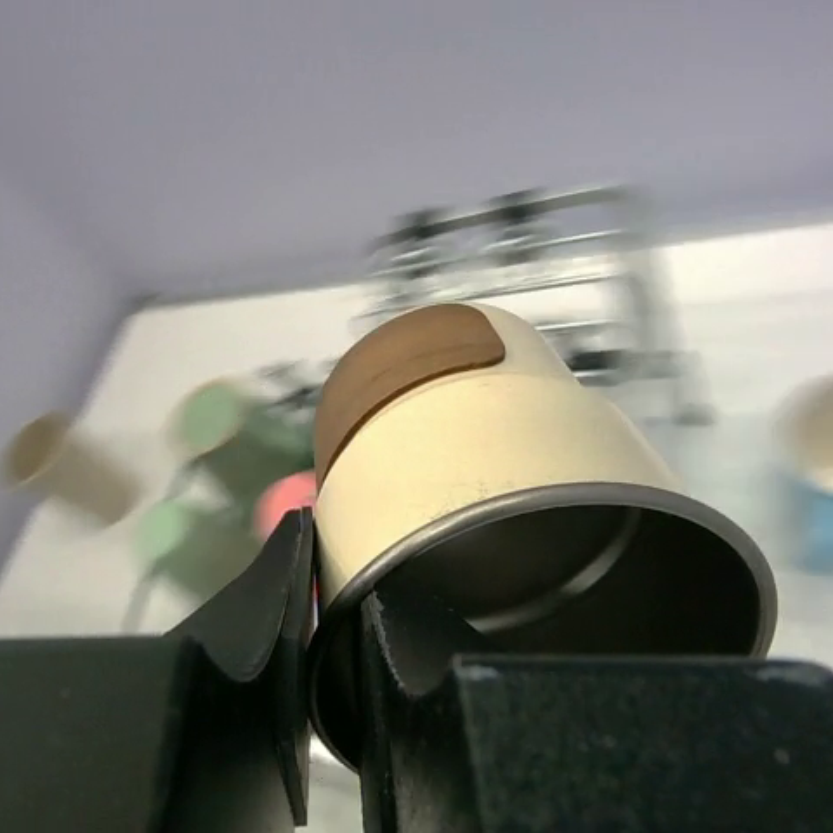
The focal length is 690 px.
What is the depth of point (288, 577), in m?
0.100
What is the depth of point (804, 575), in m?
0.430
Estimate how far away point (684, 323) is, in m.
0.562
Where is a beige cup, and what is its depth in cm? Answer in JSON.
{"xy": [51, 460], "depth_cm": 66.7}
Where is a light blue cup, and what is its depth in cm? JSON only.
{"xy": [830, 424], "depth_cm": 37.6}
